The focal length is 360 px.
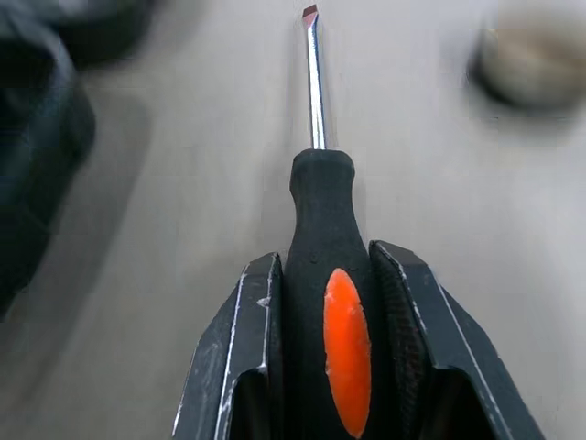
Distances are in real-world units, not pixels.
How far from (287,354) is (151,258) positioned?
0.159ft

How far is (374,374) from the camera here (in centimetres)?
7.1

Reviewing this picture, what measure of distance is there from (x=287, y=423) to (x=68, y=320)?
0.06 m

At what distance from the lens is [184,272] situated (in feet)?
0.33

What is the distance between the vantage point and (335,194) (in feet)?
0.32

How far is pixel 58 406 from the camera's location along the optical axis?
0.264 ft

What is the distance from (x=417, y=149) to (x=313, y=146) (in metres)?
0.04

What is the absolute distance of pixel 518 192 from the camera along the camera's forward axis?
0.12 meters

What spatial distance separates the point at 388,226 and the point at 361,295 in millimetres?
39

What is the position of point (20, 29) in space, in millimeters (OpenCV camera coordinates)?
(-85, -61, 114)

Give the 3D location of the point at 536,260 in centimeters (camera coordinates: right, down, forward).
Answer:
(7.6, 1.2, 10.9)

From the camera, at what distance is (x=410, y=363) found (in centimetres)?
6.4

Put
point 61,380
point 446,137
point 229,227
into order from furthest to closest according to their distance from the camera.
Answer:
1. point 446,137
2. point 229,227
3. point 61,380

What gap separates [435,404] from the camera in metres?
0.06

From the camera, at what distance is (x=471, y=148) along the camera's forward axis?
13.0cm

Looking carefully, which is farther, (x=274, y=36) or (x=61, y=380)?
(x=274, y=36)

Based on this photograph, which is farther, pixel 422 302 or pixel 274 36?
pixel 274 36

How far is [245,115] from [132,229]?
57 mm

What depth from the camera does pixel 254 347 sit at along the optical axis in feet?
0.20

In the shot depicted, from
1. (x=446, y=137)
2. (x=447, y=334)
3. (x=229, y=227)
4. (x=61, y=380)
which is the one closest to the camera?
(x=447, y=334)

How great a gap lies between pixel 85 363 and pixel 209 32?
132 mm

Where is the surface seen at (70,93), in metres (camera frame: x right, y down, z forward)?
(-0.061, -0.036, 0.101)

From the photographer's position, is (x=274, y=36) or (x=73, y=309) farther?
(x=274, y=36)
